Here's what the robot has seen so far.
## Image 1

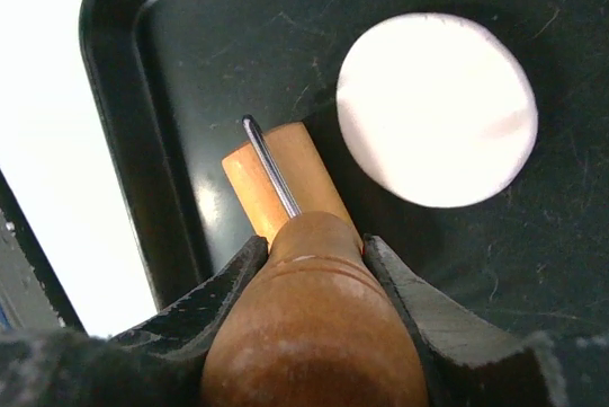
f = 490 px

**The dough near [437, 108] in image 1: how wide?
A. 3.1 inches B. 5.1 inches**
A.

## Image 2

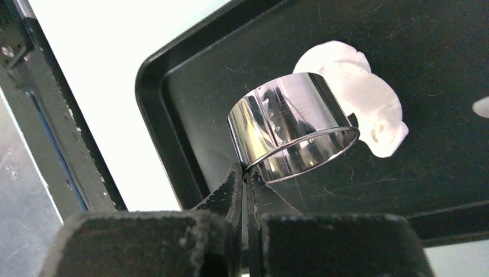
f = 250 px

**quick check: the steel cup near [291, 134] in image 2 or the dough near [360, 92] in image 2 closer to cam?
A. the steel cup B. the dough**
A.

